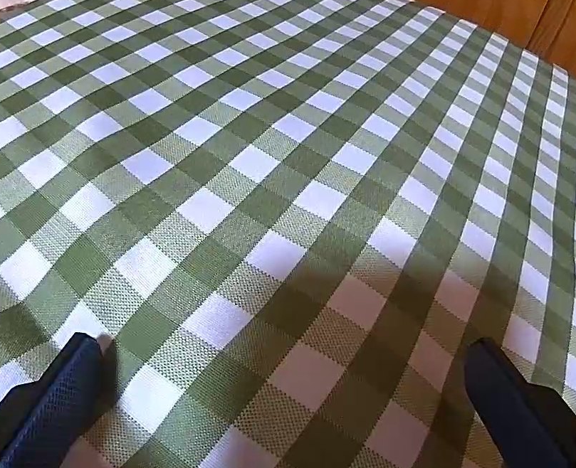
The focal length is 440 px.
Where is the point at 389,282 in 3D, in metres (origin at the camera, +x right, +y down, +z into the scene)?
(0.032, 0.015, 0.134)

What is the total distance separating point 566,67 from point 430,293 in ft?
1.137

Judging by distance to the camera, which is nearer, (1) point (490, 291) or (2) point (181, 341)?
(2) point (181, 341)

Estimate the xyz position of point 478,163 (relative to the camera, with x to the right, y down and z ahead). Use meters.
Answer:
(0.088, -0.032, 0.188)

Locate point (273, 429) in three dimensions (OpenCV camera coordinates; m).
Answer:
(-0.004, 0.047, 0.097)

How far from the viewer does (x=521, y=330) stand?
0.436 ft

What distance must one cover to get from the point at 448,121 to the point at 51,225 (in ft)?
0.600

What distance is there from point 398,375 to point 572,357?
0.074 m

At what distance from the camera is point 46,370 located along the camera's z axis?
84 mm

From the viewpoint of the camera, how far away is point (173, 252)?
0.407ft

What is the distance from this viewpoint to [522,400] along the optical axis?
7.9cm

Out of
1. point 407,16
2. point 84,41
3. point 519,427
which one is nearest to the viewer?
point 519,427

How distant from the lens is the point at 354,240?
0.465 ft

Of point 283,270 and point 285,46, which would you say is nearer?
point 283,270

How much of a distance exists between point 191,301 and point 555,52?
40.1 cm

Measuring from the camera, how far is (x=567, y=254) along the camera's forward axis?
6.45 inches

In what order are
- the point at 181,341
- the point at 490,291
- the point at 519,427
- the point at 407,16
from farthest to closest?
1. the point at 407,16
2. the point at 490,291
3. the point at 181,341
4. the point at 519,427

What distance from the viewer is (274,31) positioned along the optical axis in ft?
0.759

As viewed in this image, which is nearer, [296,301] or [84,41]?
[296,301]

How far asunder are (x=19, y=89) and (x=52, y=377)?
137mm

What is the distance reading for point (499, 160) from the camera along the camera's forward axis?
0.638 feet

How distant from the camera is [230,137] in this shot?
163mm
